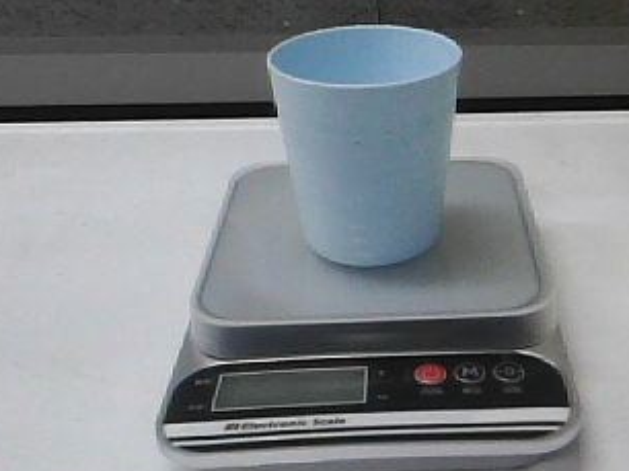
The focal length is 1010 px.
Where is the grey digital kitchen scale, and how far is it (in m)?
(299, 363), 0.377 m
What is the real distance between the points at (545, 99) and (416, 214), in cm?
29.7
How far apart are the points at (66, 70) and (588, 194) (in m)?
0.355
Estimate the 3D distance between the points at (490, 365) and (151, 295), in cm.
17.9
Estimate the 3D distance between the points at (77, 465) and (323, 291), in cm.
11.3
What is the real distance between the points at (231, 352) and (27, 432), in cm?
8.1
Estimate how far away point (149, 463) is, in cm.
35.9
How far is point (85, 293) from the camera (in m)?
0.467
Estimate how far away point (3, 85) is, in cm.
67.1
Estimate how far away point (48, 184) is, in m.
0.579
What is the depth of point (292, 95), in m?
0.376
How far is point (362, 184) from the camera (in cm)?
38.3
